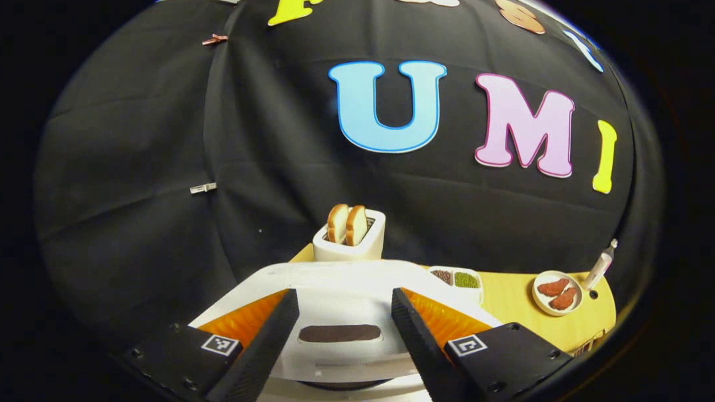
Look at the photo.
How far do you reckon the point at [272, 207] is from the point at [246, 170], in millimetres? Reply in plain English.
I'd say 188 mm.
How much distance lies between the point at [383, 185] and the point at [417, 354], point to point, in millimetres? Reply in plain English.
Just about 550 mm.
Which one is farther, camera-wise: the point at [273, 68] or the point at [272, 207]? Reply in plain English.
The point at [272, 207] is the farther one.
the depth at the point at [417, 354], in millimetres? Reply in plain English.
I'd estimate 79 mm.
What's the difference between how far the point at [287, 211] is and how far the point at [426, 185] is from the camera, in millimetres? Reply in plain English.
167 mm.
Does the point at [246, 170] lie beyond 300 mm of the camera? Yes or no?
Yes.
